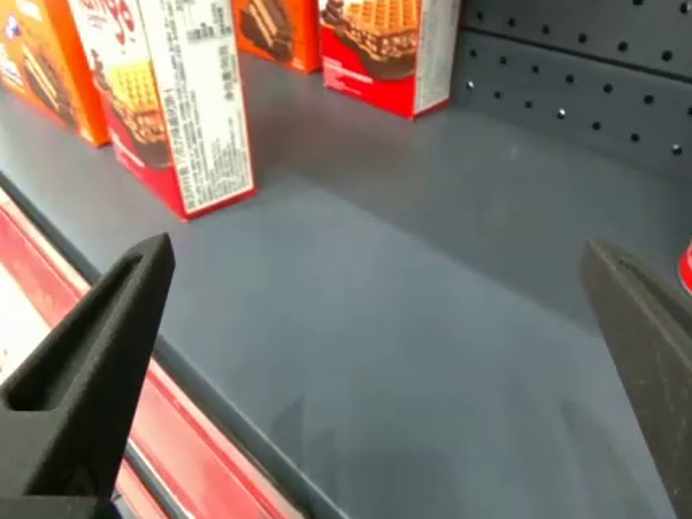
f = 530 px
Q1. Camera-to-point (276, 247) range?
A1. 299 mm

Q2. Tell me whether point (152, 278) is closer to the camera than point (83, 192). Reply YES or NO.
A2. YES

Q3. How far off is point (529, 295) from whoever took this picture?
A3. 269 mm

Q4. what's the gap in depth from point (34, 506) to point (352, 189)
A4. 284 mm

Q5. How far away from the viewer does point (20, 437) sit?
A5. 70 mm

